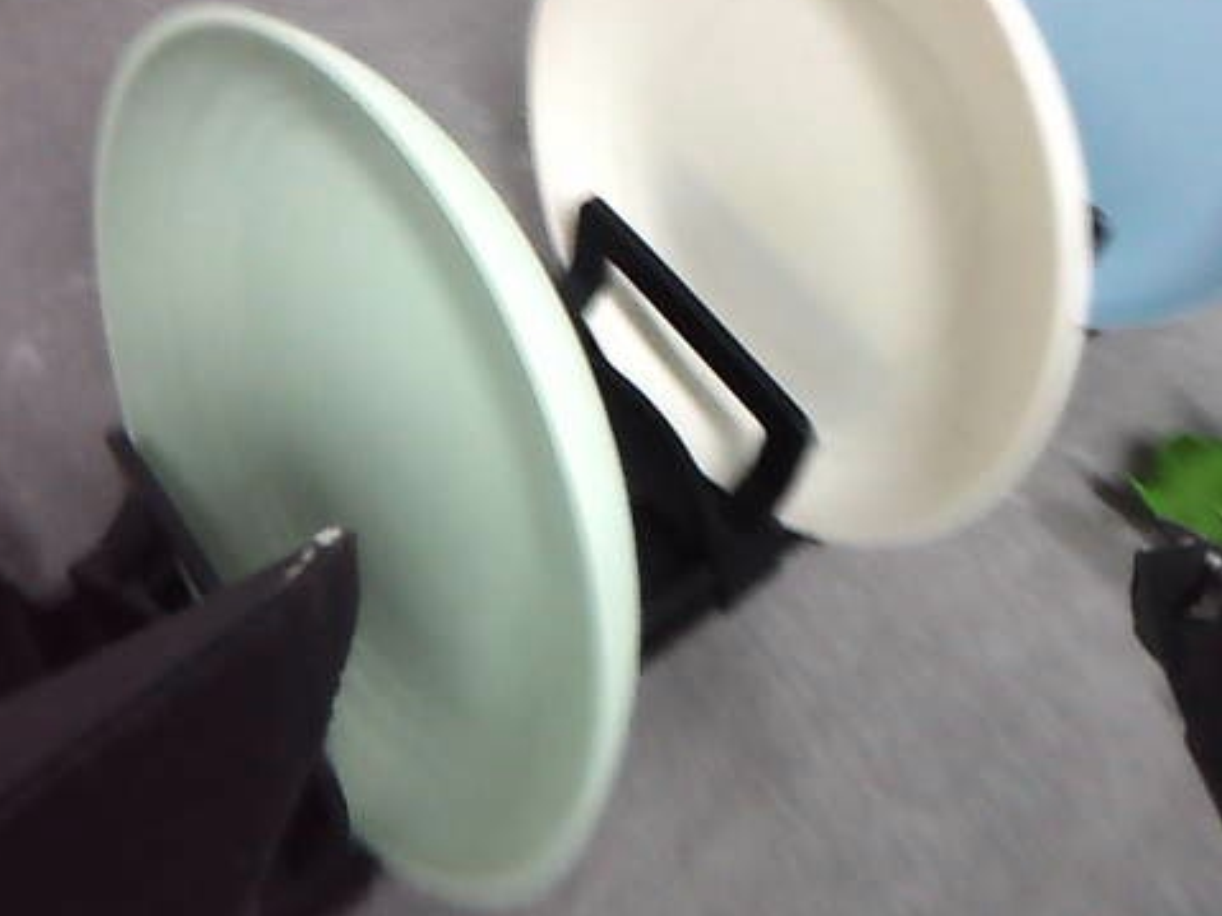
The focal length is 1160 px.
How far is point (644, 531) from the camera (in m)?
0.375
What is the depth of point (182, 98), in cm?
26.9
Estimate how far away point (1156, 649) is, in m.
0.130
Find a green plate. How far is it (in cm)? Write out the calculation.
Pixel: (340, 442)
Edge pixels: (151, 27), (599, 814)
Apparent size = sqrt((599 - 151)^2 + (814 - 27)^2) = 906 px
Actual size ≈ 19.5 cm
Distance from the camera = focal length * actual size / apparent size = 1160 * 19.5 / 906 = 25.0 cm
